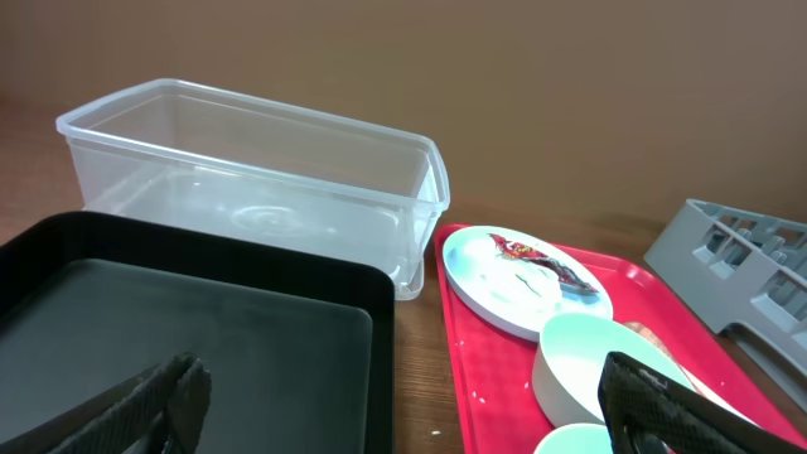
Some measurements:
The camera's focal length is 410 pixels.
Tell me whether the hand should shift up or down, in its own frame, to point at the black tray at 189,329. down
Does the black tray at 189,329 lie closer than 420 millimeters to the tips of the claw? yes
